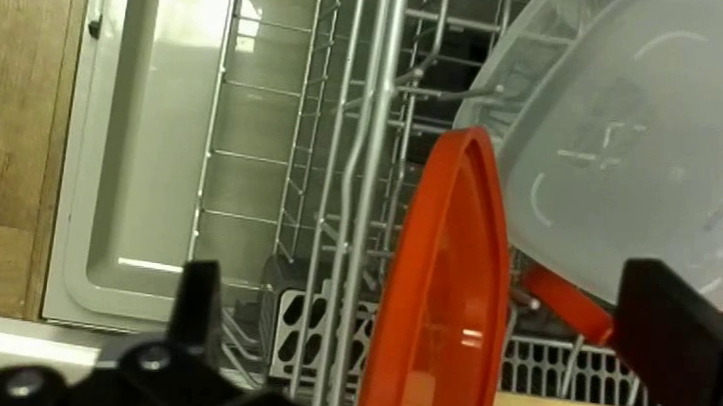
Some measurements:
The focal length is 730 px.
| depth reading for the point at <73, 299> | 704 mm |
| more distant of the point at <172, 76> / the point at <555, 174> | the point at <172, 76> |
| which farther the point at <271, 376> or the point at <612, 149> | the point at <271, 376> |
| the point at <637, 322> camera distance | 155 mm |
